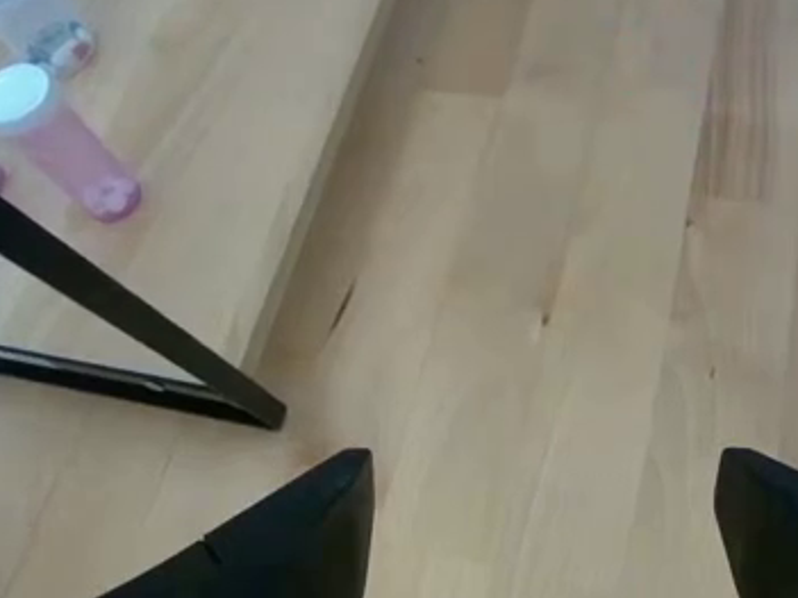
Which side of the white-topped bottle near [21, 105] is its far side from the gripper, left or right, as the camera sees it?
left

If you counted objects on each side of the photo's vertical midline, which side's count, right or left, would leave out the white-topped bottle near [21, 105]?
right

